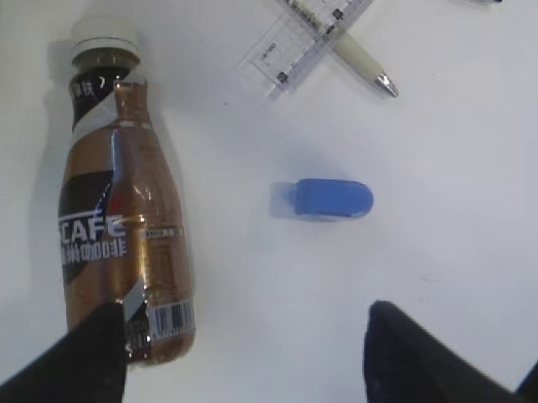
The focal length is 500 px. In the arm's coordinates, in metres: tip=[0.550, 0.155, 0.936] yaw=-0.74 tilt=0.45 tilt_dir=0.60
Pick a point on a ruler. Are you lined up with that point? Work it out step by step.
Ruler: at (315, 28)
Spot straight below the gripper: (210, 281)
Gap right in the image ≈ 0.058 m
Gap up in the image ≈ 0.146 m
Image right, in the arm's axes = (cos(yaw), sin(yaw)) = (cos(-0.74), sin(-0.74)) = (0.738, -0.674)
Image up, in the arm's axes = (-sin(yaw), cos(yaw)) = (0.674, 0.738)
Move = gap right × image right + gap up × image up = 0.058 × (0.738, -0.674) + 0.146 × (0.674, 0.738) = (0.141, 0.069) m
Goal = tip + move = (0.550, 0.155) + (0.141, 0.069) = (0.691, 0.224) m
Length of the move = √(0.141² + 0.069²) = 0.157 m
Lined up (within 0.02 m)? 0.157 ≥ 0.02, so no
